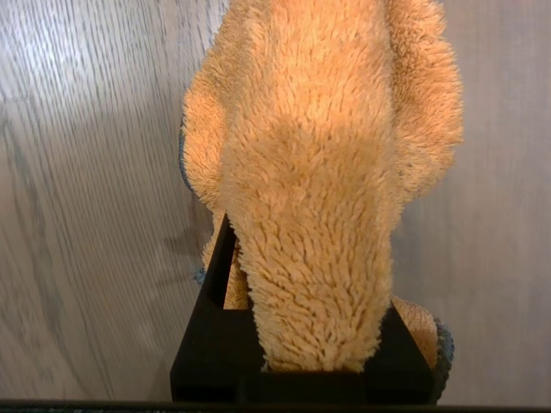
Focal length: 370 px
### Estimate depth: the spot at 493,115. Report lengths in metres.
0.409

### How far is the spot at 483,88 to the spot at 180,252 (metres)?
0.368

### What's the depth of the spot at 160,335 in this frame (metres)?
0.419

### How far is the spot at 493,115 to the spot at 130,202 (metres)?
0.400

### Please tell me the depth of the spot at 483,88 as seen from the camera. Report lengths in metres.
0.401

